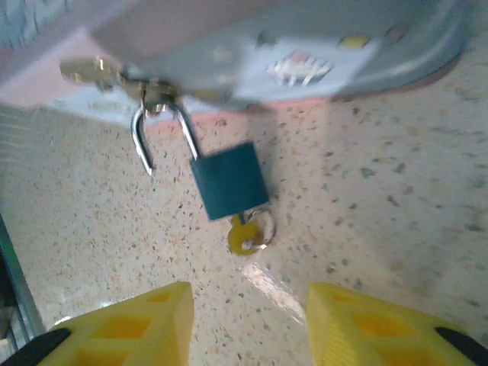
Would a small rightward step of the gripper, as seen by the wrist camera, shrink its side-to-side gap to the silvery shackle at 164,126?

no

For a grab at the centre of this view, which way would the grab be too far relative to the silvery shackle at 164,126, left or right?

right

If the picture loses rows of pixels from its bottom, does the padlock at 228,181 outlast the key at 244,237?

yes

